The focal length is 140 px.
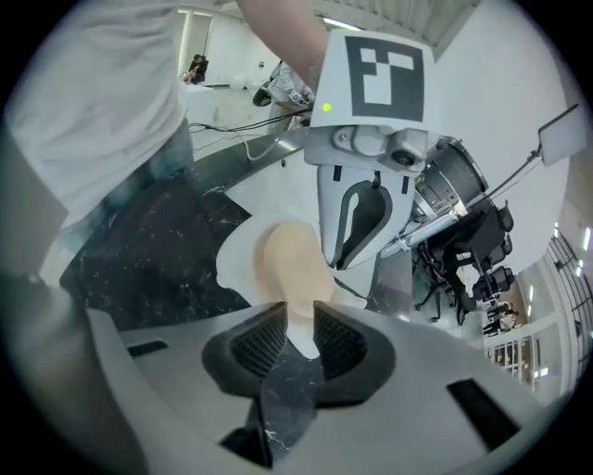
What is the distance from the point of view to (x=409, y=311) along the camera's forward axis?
221 mm

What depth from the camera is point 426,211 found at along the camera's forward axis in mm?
250

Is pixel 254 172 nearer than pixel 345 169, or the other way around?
pixel 345 169

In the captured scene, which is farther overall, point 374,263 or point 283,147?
point 283,147

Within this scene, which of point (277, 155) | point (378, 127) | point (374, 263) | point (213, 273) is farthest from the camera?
point (277, 155)

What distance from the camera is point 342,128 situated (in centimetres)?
8.9

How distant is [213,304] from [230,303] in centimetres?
1.9

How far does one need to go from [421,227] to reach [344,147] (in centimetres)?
32.1

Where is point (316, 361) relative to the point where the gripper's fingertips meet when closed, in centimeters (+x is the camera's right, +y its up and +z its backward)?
(2.9, -10.1, -2.6)

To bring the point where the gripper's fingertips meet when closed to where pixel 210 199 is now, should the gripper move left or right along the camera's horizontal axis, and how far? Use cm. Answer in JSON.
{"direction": "left", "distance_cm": 12.8}

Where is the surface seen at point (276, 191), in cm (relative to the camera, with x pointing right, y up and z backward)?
(-4.2, 8.1, -26.4)

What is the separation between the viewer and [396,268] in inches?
10.73

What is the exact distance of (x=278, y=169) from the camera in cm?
30.3

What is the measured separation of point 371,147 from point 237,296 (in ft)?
0.630

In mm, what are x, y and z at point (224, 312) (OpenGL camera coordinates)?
(-80, -87, -131)

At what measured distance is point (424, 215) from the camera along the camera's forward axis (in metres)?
0.261

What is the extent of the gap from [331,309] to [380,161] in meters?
0.125

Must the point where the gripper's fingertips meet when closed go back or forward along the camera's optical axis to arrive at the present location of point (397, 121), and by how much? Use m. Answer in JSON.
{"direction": "back", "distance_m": 0.044}

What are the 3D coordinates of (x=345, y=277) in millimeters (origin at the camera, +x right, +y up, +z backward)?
(78, -74, -217)

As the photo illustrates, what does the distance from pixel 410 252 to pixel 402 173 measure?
336mm

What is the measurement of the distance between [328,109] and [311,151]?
0.041 meters

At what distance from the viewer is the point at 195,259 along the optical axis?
145 millimetres

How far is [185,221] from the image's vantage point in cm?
16.2

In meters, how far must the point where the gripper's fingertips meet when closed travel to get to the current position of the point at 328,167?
0.115

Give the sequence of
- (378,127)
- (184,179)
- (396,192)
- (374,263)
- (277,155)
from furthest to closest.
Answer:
(277,155)
(374,263)
(184,179)
(396,192)
(378,127)

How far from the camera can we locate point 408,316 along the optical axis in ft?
0.699

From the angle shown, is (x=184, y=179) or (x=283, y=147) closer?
(x=184, y=179)
